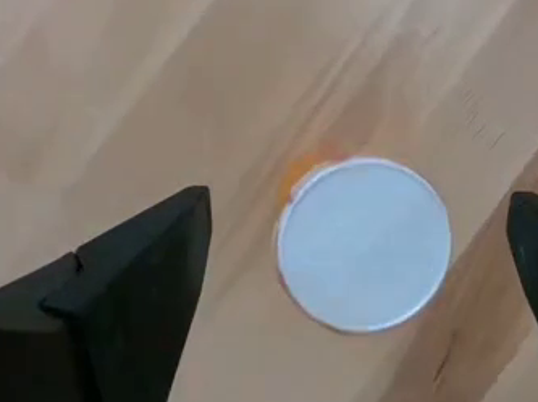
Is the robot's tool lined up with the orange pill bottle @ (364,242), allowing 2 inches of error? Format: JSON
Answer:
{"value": true}
